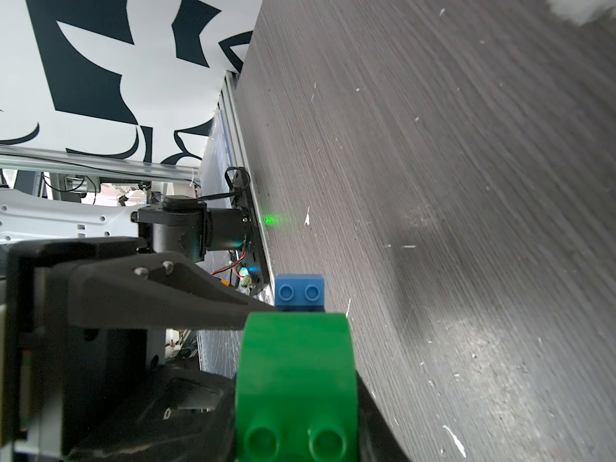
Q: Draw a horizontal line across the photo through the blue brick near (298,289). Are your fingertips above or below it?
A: Below
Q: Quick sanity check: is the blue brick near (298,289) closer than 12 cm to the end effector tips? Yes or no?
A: Yes
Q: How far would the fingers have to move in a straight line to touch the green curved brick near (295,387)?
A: 0.032 m
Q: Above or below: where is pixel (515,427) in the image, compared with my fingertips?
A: Below
